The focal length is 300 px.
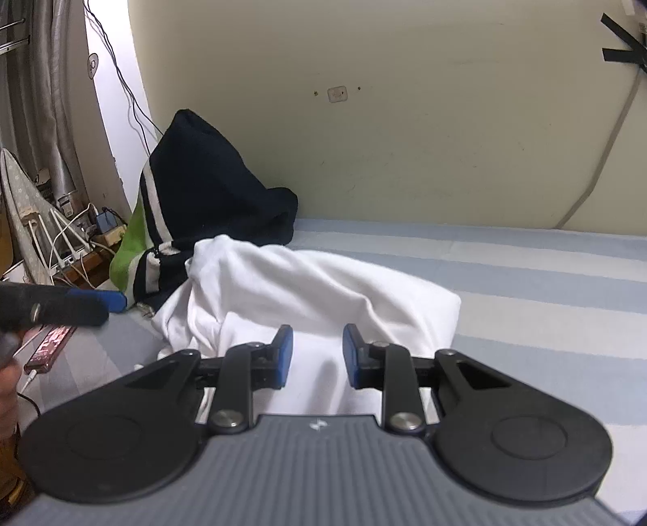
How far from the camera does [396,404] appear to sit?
6.4 centimetres

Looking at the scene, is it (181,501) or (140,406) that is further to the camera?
(140,406)

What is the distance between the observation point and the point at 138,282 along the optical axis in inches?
17.00

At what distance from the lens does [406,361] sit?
8.8 centimetres

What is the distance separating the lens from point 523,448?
41mm

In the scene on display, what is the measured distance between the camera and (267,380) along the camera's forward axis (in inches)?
3.69

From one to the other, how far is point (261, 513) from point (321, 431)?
0.023 m

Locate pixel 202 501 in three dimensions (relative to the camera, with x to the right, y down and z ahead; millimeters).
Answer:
(-19, 38, 34)

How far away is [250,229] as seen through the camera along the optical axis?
0.512 meters

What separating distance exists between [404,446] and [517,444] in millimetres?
24

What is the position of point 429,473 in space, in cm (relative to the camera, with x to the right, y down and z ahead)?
(1.9, 3.7, 4.1)

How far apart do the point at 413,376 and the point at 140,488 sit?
0.234 ft

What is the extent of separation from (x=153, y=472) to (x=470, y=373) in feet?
0.279

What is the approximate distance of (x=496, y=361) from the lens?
0.241 meters

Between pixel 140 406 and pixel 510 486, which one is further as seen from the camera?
pixel 140 406

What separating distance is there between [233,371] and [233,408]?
0.70 inches

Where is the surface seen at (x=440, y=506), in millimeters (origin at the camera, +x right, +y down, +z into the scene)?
(19, 38, 33)

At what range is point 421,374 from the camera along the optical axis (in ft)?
0.294

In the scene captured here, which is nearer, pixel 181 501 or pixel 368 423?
pixel 181 501

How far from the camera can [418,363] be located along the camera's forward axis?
92 millimetres
